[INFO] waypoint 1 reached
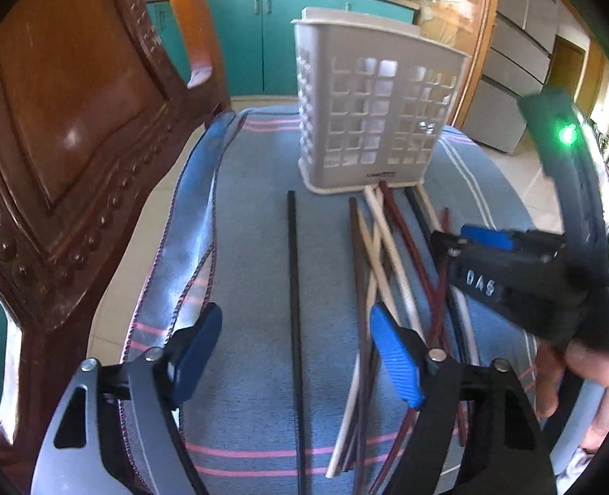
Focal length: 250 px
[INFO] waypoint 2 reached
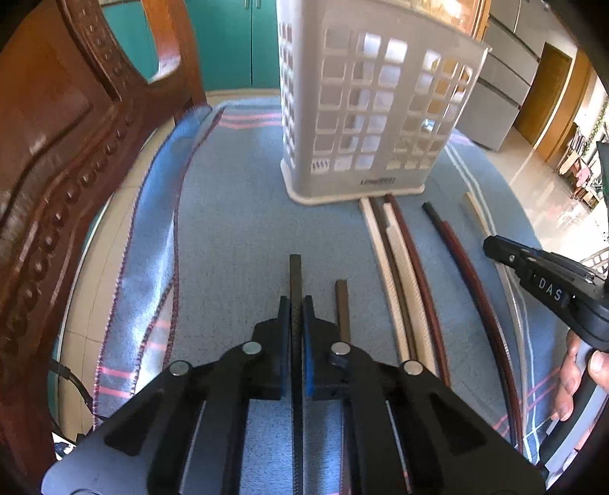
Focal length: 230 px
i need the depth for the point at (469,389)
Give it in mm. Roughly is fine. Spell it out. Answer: one hundred millimetres
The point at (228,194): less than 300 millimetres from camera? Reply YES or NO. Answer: YES
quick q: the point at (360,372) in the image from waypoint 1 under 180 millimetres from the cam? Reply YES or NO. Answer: YES
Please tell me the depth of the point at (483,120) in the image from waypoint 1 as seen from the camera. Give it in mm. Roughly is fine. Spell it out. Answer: one thousand one hundred eighty-four millimetres
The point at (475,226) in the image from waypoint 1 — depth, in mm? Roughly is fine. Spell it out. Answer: one hundred seventy-seven millimetres
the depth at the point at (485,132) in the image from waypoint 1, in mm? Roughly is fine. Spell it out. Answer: one thousand two hundred fifty-four millimetres
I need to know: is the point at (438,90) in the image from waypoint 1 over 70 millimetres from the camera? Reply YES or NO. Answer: YES
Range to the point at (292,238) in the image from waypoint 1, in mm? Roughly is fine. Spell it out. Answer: two hundred six millimetres
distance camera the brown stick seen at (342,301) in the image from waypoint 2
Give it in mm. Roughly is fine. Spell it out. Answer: one hundred thirty-three millimetres
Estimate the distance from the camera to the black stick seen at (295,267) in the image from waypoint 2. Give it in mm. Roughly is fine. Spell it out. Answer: one hundred forty-seven millimetres
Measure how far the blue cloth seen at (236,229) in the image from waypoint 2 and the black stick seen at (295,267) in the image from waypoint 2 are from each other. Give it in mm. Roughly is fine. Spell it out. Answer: fifty-two millimetres
